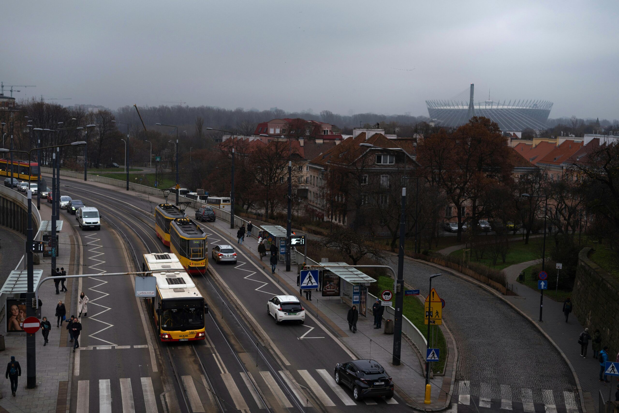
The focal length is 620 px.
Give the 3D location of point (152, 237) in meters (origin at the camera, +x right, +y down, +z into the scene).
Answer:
(-14.37, 2.83, 56.34)

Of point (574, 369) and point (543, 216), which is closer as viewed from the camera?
point (574, 369)

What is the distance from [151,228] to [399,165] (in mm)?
29795

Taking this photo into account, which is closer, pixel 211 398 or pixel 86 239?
pixel 211 398

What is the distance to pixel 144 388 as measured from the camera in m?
24.1

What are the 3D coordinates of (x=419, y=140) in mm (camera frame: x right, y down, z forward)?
(13544, -8195, 75875)

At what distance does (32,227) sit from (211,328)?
4071 centimetres

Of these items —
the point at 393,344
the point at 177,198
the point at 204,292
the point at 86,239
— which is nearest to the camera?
the point at 393,344

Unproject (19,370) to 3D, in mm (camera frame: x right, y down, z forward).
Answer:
(-11213, 6332, 23781)

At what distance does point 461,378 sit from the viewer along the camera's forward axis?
27359 millimetres

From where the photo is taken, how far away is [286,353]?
2892 centimetres

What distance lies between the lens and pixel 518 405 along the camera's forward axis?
24.3 m

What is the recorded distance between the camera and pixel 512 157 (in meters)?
78.6

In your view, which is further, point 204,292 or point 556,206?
point 556,206

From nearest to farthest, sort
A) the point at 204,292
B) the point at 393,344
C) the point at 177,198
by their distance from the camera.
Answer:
1. the point at 393,344
2. the point at 204,292
3. the point at 177,198

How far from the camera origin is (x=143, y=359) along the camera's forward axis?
27312mm

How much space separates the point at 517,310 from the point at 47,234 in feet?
117

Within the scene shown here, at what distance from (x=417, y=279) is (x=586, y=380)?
877 inches

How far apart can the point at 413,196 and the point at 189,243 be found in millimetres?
27439

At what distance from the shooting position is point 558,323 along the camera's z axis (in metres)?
38.8

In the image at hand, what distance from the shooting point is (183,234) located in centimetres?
4294

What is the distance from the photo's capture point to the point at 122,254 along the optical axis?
159 ft

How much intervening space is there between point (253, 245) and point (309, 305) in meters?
17.8
